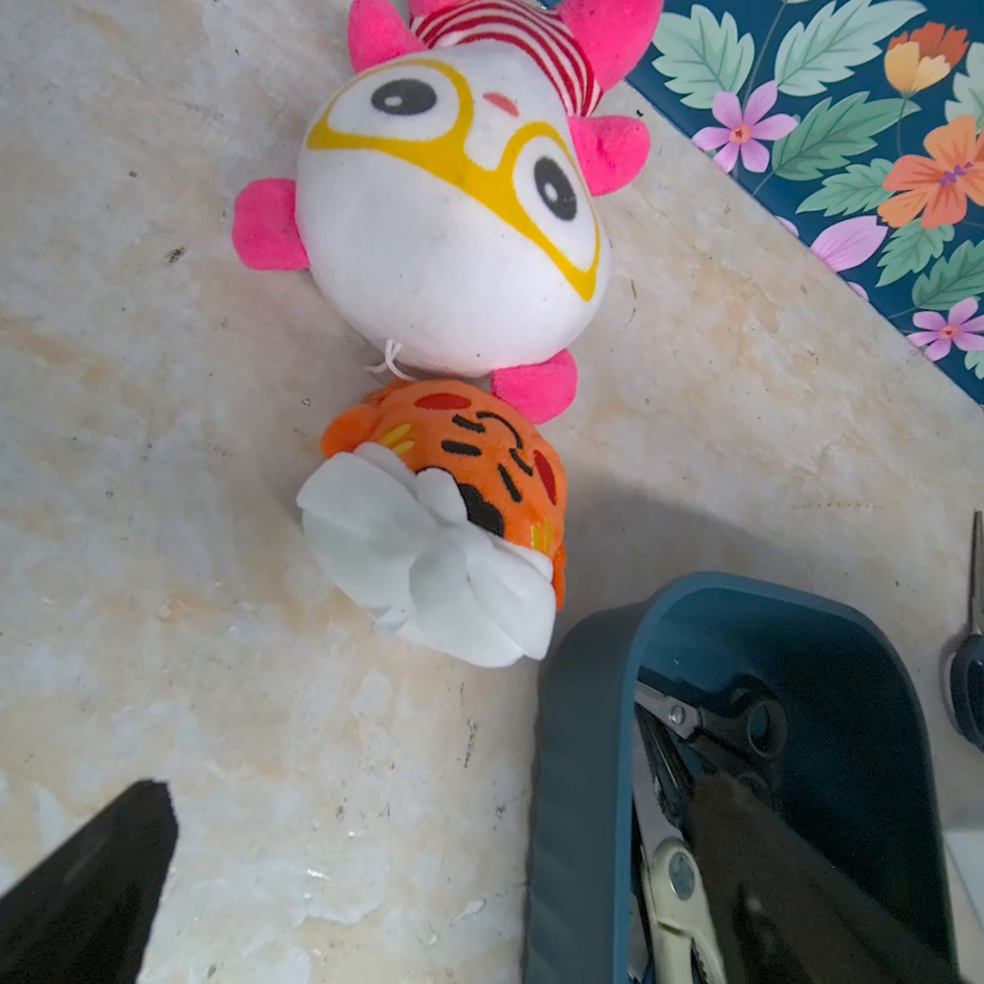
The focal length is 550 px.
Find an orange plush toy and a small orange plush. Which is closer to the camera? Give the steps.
Orange plush toy: pixel (433, 503), depth ≈ 16.3 cm
Small orange plush: pixel (444, 425), depth ≈ 18.5 cm
Compare the depths: 16.3 < 18.5
Answer: orange plush toy
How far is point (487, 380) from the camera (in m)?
0.218
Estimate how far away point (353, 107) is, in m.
0.181
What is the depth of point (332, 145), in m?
0.181
